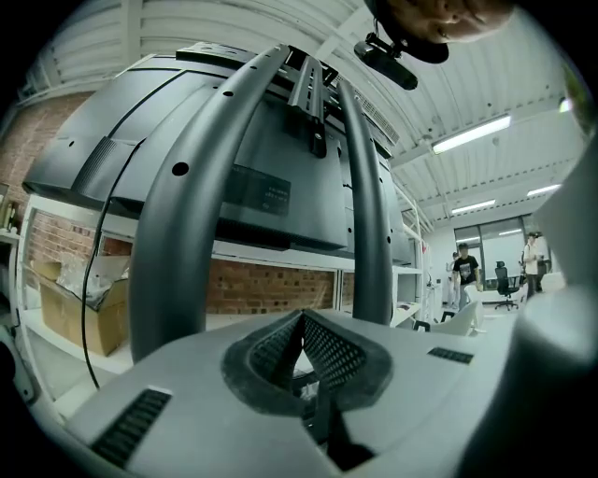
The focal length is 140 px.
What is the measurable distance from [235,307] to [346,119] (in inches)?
46.09

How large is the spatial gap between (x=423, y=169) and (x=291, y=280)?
3024 millimetres

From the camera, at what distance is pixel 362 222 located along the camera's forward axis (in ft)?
0.57

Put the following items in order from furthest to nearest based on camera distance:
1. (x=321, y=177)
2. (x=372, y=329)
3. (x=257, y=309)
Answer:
(x=257, y=309), (x=321, y=177), (x=372, y=329)

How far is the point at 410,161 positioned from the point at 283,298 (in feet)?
8.47

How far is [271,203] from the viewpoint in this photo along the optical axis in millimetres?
176

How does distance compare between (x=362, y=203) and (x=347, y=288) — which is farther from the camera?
(x=347, y=288)

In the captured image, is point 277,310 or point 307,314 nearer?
point 307,314

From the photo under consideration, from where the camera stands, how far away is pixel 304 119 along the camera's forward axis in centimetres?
27.3

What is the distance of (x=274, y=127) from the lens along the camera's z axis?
0.22m

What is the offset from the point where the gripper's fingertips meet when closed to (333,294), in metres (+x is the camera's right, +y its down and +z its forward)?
(0.340, 0.512, 1.264)

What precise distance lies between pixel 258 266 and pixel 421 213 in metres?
3.92

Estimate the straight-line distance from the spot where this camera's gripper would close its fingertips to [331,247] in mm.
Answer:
130

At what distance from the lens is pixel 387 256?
6.11 inches

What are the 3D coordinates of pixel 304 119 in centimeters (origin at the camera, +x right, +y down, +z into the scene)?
(1.1, -28.2, 27.2)

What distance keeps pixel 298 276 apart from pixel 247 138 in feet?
3.74

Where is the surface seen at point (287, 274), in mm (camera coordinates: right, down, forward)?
(-101, 291, 1167)

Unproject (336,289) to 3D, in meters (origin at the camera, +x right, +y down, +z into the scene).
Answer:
(0.379, 0.508, 1.351)

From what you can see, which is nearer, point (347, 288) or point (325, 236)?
point (325, 236)

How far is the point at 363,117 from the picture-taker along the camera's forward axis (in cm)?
22.0

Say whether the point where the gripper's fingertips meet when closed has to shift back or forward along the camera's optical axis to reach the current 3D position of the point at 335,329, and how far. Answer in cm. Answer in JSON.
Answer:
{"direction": "back", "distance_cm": 3.4}

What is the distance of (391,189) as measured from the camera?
1.677 ft

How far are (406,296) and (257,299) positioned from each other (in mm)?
1915

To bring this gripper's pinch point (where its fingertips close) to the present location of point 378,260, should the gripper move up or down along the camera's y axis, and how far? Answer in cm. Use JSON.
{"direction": "up", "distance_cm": 2.9}

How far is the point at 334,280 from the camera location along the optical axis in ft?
4.58

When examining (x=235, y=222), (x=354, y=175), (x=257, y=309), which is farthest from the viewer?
(x=257, y=309)

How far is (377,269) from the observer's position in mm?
151
